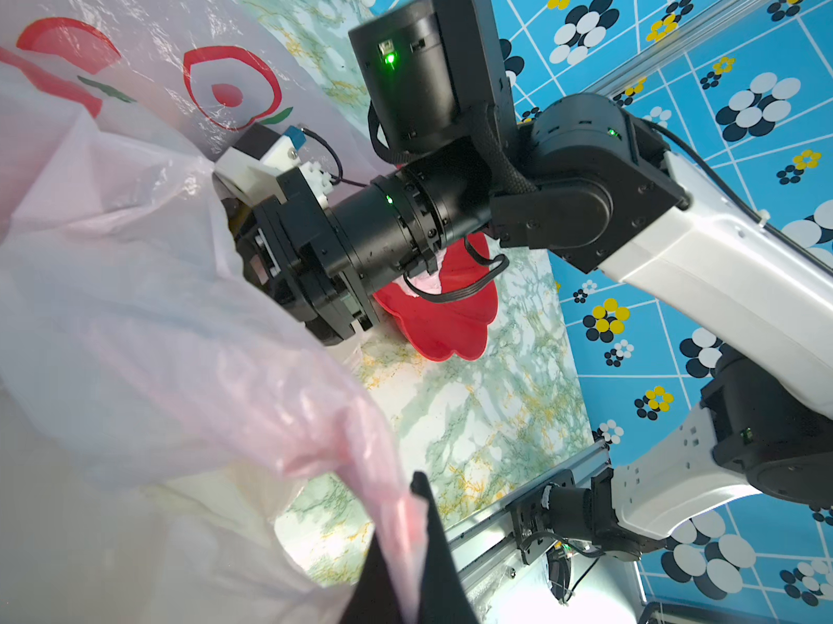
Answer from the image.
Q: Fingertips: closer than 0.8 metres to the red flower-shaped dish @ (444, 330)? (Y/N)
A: Y
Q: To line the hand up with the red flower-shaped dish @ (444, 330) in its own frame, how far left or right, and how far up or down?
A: 0.055 metres to the right, then 0.155 metres down
